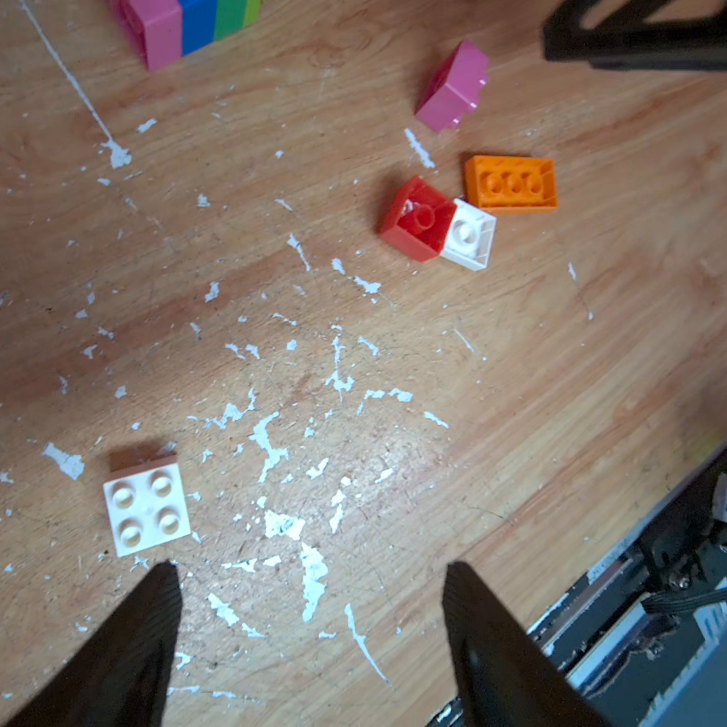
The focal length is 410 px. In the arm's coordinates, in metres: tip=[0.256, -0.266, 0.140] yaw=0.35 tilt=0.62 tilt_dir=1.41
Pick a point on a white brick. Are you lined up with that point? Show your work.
White brick: pixel (146, 513)
Spot straight below the gripper: (232, 470)
Offset right in the picture ≈ -0.041 m
Offset up in the picture ≈ -0.011 m
Picture right, in the arm's axes = (cos(yaw), sin(yaw)) = (cos(0.35), sin(0.35)) = (0.939, 0.343)
Picture up, in the arm's axes = (-sin(yaw), cos(yaw)) = (-0.343, 0.939)
Move = offset right × picture right + offset up × picture up = -0.041 × (0.939, 0.343) + (-0.011) × (-0.343, 0.939) = (-0.035, -0.024) m
Target = tip + move = (0.256, -0.266) + (-0.035, -0.024) = (0.221, -0.290) m
Length of the move = √((-0.035)² + (-0.024)²) = 0.042 m
Lined up (within 0.02 m)? 0.042 ≥ 0.02, so no
